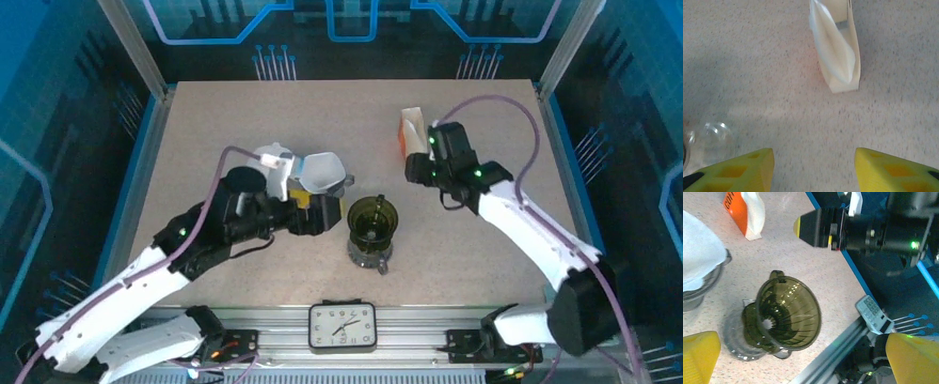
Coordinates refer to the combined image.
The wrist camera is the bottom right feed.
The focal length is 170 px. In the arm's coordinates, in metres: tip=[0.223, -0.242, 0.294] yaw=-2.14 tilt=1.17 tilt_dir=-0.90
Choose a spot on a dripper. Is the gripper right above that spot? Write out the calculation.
Dripper: at (787, 314)
Going straight down, the gripper lands at: (702, 372)
Error right in the picture ≈ 0.086 m
Error up in the picture ≈ 0.087 m
Picture right, in the arm's axes = (cos(yaw), sin(yaw)) = (cos(-2.14), sin(-2.14)) = (-0.539, -0.842)
Picture up, in the arm's axes = (-sin(yaw), cos(yaw)) = (0.842, -0.539)
Move = error right · picture right + error up · picture up = 0.086 · (-0.539, -0.842) + 0.087 · (0.842, -0.539) = (0.027, -0.119) m
New position = tip + move = (0.223, -0.242) + (0.027, -0.119) = (0.250, -0.361) m
Distance to move = √(0.027² + (-0.119)²) = 0.122 m
Lined up (within 0.02 m)? 0.122 ≥ 0.02, so no
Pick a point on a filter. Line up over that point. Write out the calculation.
Filter: at (685, 253)
Going straight down, the gripper lands at: (702, 372)
Error right in the picture ≈ -0.082 m
Error up in the picture ≈ 0.116 m
Picture right, in the arm's axes = (cos(yaw), sin(yaw)) = (cos(-2.14), sin(-2.14)) = (-0.539, -0.842)
Picture up, in the arm's axes = (-sin(yaw), cos(yaw)) = (0.842, -0.539)
Move = error right · picture right + error up · picture up = -0.082 · (-0.539, -0.842) + 0.116 · (0.842, -0.539) = (0.142, 0.007) m
New position = tip + move = (0.223, -0.242) + (0.142, 0.007) = (0.365, -0.235) m
Distance to move = √(0.142² + 0.007²) = 0.142 m
Lined up before the move (within 0.02 m)? 0.142 ≥ 0.02, so no
